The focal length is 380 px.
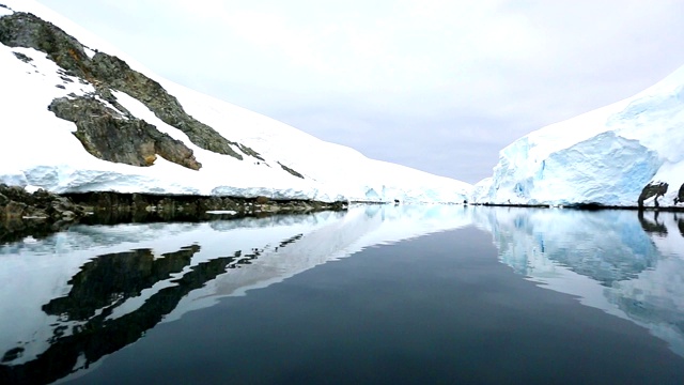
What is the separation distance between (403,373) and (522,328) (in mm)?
2188

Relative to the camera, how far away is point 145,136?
31.5 m

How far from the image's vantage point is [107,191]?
24.0m

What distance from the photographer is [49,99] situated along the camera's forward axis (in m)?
27.2

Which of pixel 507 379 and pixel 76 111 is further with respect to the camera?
pixel 76 111

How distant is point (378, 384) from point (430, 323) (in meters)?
1.91

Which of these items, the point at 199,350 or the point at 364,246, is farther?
the point at 364,246

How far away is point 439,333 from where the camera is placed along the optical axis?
4641mm

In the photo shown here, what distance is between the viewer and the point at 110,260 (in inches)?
331

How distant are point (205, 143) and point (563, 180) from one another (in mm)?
51128

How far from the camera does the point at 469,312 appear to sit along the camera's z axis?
5531 millimetres

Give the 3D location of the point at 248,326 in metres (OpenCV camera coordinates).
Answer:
(-1.14, 1.64, 4.68)

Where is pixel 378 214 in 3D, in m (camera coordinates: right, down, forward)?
(3.67, 2.18, 38.09)

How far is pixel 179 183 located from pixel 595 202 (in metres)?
54.9

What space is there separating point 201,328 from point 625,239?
686 inches

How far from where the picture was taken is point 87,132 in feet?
87.5

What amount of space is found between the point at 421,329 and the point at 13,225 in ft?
56.4

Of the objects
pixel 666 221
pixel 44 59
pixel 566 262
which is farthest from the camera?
pixel 44 59

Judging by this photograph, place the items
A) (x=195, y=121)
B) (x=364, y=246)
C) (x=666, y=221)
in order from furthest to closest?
(x=195, y=121), (x=666, y=221), (x=364, y=246)

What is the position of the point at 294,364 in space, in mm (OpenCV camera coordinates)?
(-455, 1641, 3664)

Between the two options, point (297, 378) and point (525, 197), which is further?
point (525, 197)

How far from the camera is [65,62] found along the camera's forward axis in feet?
113

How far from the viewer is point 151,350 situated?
3871mm
